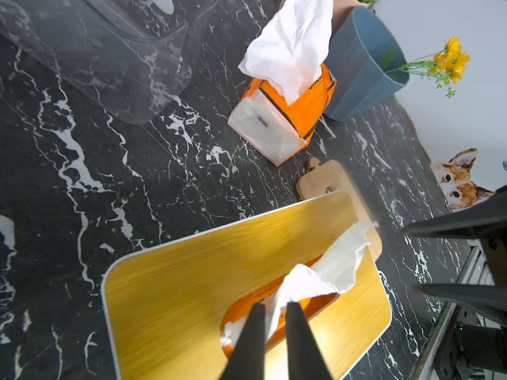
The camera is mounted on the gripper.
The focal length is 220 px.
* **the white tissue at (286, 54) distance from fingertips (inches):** 10
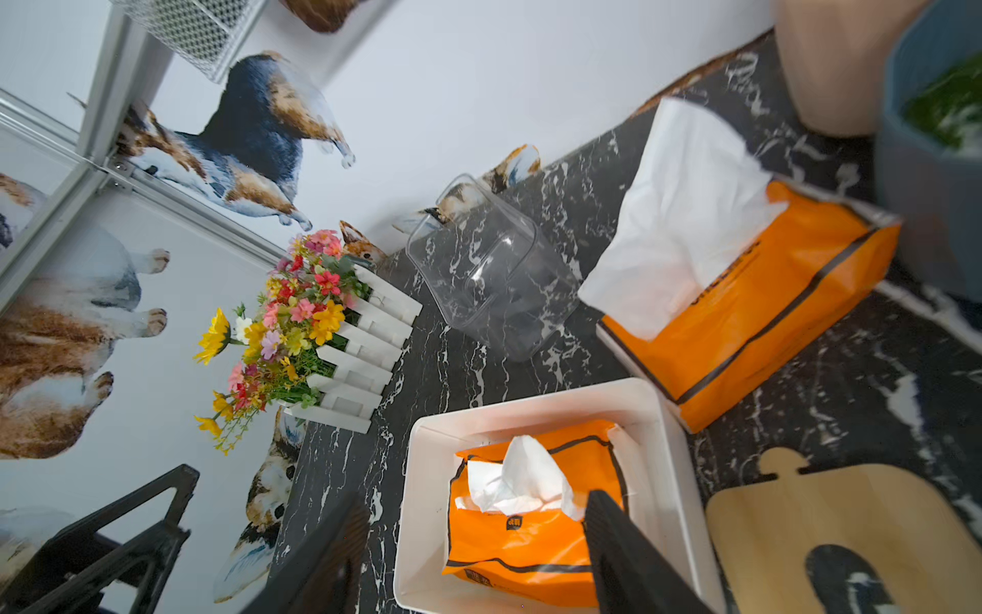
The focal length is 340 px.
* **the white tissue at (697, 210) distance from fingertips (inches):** 8
